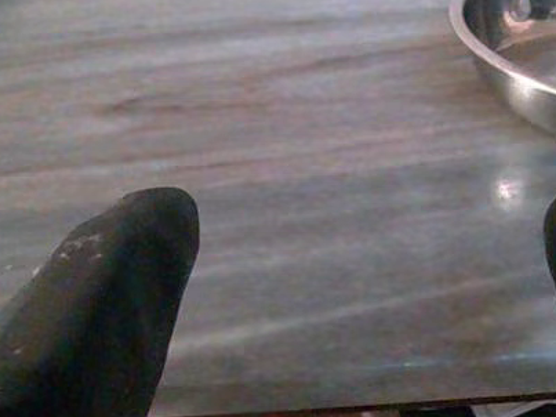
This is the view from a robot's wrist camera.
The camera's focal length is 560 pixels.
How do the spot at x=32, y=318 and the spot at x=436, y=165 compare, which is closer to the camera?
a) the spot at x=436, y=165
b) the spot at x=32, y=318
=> b
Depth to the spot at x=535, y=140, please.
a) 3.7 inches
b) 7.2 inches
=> b
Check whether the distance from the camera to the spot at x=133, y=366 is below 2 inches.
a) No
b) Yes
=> a
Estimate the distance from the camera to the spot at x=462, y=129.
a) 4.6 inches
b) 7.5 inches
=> b
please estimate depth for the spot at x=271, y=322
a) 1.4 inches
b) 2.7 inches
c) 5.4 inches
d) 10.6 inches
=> c
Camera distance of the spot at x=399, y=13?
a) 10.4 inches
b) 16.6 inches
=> a
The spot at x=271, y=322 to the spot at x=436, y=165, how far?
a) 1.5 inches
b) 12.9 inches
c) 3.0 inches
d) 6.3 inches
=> c
